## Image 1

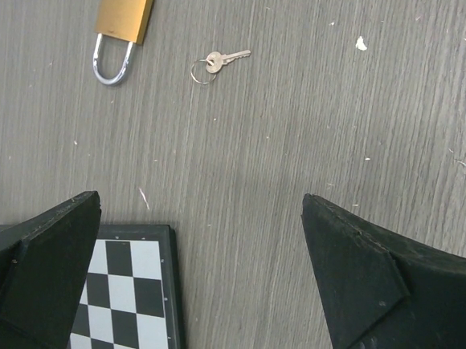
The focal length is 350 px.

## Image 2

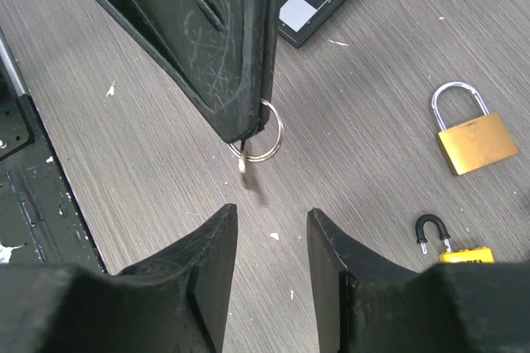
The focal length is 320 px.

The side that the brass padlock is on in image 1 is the left.
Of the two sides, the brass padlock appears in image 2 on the right.
